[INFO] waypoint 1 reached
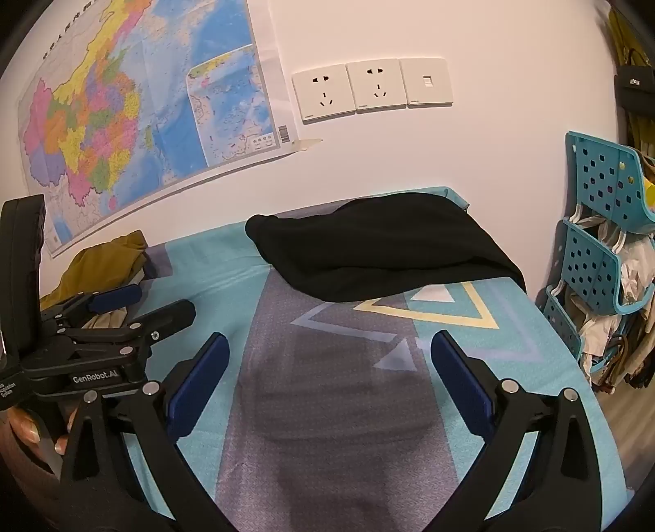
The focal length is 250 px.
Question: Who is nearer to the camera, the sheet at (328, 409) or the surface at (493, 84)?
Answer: sheet at (328, 409)

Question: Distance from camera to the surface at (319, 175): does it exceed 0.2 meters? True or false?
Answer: True.

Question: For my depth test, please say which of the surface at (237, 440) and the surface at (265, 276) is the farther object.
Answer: surface at (265, 276)

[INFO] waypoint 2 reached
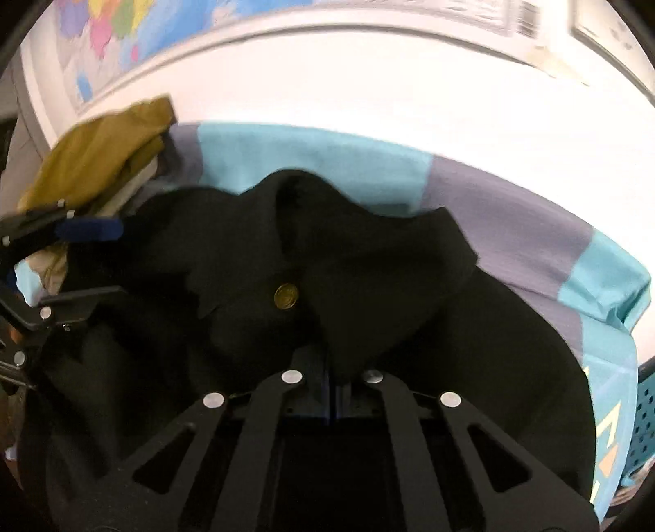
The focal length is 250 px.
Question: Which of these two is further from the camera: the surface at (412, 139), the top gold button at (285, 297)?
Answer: surface at (412, 139)

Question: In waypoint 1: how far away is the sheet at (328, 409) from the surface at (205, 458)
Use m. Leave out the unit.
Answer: 0.111

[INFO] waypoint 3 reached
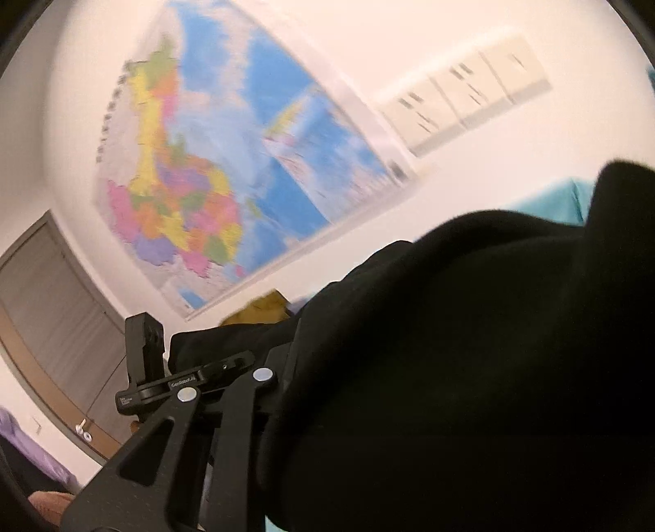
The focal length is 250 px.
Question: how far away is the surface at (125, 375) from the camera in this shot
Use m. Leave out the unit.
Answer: 1.056

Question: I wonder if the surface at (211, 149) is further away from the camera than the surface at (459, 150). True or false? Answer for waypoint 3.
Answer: True.

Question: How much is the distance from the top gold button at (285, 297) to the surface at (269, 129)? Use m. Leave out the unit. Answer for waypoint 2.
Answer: 0.178

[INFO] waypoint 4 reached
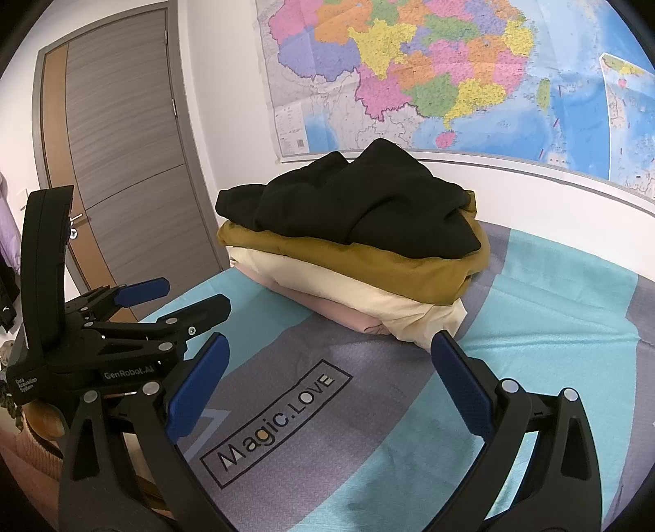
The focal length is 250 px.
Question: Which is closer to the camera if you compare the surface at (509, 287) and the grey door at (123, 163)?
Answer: surface at (509, 287)

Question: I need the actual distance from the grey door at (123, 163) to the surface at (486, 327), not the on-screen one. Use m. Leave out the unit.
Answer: 1.513

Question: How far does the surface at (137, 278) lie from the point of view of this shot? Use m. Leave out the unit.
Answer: 1.152

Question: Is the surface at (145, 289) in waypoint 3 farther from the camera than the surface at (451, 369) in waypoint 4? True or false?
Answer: True.

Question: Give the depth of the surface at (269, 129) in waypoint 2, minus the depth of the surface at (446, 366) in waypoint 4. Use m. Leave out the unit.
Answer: 0.117

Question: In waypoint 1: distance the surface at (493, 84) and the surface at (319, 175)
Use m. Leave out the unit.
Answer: 0.364

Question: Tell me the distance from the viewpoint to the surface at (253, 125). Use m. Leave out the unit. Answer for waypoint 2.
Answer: 0.215

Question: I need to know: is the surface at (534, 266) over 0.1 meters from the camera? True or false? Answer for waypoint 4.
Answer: True.

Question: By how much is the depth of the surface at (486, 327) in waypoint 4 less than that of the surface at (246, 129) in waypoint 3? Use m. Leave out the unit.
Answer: 0.108

